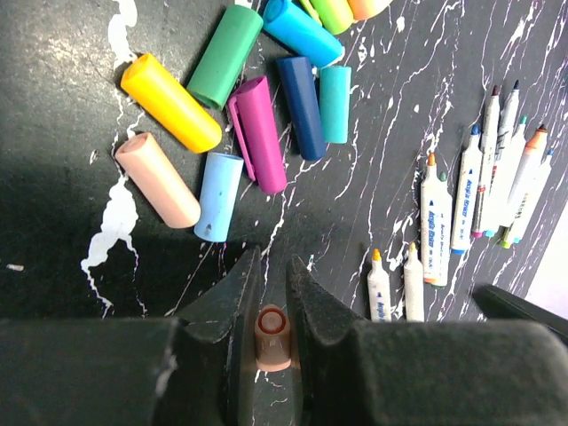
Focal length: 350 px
Q: Point x=489, y=35 is further than point x=123, y=220 by how much?
(a) 6 cm (b) 21 cm (c) 3 cm (d) 11 cm
A: d
